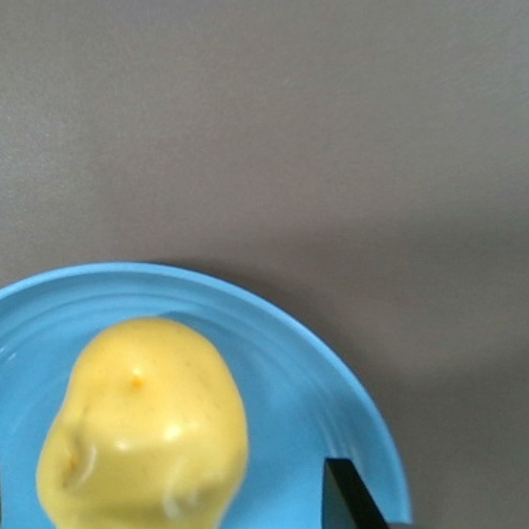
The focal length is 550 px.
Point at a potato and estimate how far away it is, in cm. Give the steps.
Location: (145, 454)
Edges: (53, 424), (235, 496)
Size in the image = √((235 - 53)² + (496 - 424)²) = 196 px
Physical size ≈ 6.2 cm
Distance = focal length × physical size / size in the image = 550 × 6.2 / 196 = 17.4 cm
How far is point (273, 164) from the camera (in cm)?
19.8
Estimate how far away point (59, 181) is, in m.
0.21
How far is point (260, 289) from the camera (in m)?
0.20
